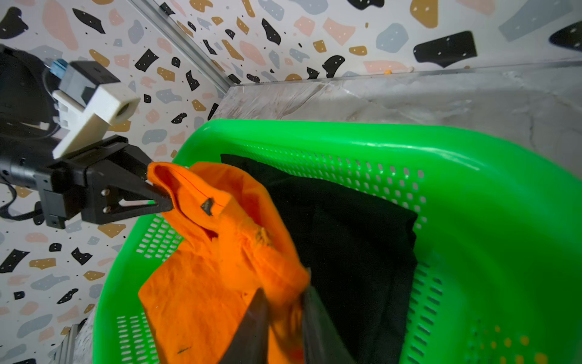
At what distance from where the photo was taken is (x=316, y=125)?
15.4 cm

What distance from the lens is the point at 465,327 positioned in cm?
12.2

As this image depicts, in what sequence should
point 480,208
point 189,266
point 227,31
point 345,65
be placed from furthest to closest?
point 227,31, point 345,65, point 189,266, point 480,208

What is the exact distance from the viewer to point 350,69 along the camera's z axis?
0.314 meters

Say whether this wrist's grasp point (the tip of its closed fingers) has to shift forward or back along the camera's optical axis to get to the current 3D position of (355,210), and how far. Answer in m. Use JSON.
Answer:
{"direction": "forward", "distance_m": 0.059}

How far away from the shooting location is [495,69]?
189mm

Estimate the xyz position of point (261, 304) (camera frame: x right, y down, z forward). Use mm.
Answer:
(-10, 45, 80)

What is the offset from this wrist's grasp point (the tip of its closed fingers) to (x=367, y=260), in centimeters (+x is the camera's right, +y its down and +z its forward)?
(5.8, 0.3, 5.3)

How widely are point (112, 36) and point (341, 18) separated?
1.619 ft

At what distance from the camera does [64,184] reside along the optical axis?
0.600 feet

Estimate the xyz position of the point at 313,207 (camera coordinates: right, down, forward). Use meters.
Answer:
(0.024, 0.023, 0.184)

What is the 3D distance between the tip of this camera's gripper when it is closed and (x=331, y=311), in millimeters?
79

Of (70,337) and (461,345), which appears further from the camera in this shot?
(70,337)

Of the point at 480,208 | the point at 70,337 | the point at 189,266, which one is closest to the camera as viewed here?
the point at 480,208

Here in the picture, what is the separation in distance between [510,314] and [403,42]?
0.253 metres

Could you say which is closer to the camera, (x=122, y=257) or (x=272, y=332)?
(x=272, y=332)

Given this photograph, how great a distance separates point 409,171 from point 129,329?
0.308m

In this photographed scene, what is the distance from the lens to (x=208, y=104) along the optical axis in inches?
23.56

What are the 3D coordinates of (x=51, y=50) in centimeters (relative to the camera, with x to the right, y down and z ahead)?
(-45.8, -23.6, 39.7)

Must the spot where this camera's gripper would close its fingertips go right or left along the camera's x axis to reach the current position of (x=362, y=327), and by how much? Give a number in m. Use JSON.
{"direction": "right", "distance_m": 0.052}

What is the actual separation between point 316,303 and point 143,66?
0.614 m

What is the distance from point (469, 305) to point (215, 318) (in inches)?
7.84

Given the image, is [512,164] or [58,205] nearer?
[512,164]

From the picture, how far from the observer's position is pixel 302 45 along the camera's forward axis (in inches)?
12.84

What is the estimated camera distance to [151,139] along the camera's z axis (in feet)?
1.760

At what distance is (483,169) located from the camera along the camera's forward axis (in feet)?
0.291

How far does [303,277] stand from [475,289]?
11.3 centimetres
